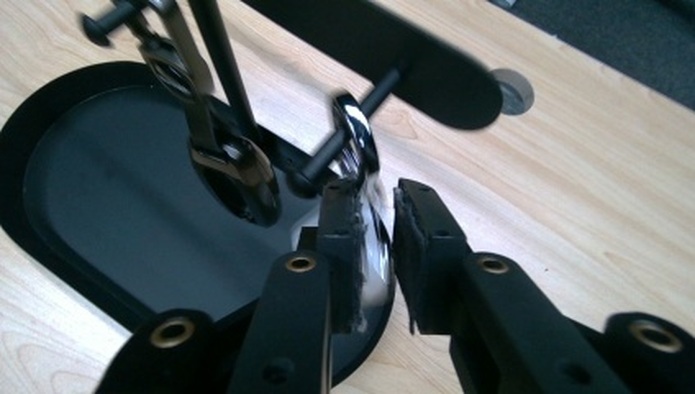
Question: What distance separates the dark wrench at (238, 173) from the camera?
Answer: ~15.0cm

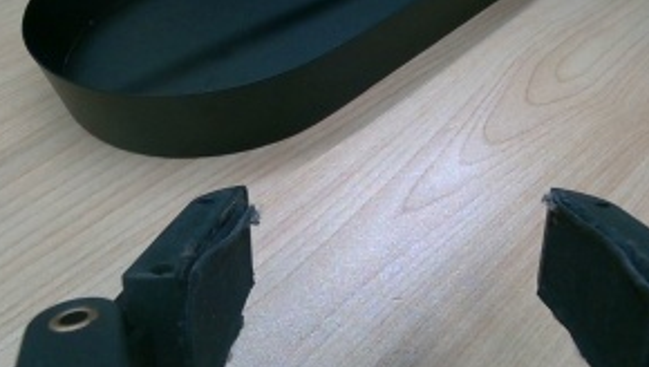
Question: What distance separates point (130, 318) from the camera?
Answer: ~7.2cm

